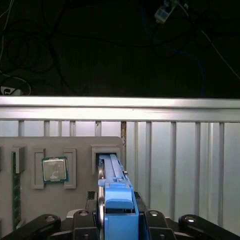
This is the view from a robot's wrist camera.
Looking through the camera, the processor chip at pixel column 54, row 170 is about 28.8 centimetres away.
The processor chip at pixel column 54, row 170 is approximately 3.6 centimetres in width.
From the look of it, the fixture tray at pixel column 82, row 145 is 30.2 centimetres from the camera.
